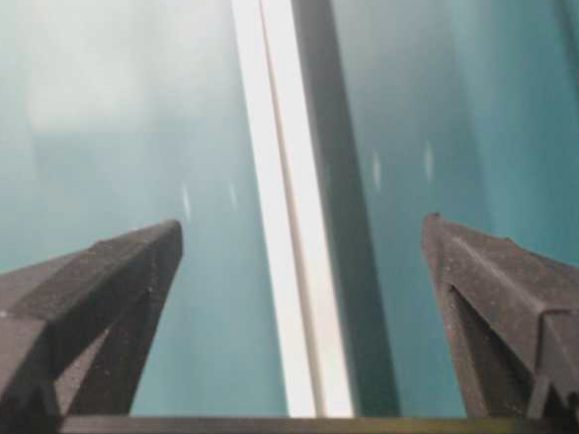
Q: What is the distance between the camera and pixel (x=18, y=161)? In millimetres, please. Tell me briefly.
A: Pixel (x=18, y=161) sits 408 millimetres from the camera.
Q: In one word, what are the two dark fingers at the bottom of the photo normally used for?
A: Gripping
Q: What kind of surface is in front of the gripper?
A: A smooth, slightly shiny teal surface.
Q: Does the spot seen at (x=290, y=222) lie beyond 490 millimetres of the camera?
A: No
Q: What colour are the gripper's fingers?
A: The gripper's fingers are dark greyish brown.
Q: In the actual world, pixel (x=311, y=204) is how far from the spot seen at (x=290, y=222)? In millimetres, please. Use a full sentence.
A: The Euclidean distance from pixel (x=311, y=204) to the spot seen at (x=290, y=222) measures 17 millimetres.
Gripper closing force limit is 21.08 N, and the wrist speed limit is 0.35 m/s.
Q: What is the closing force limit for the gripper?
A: 21.08 N
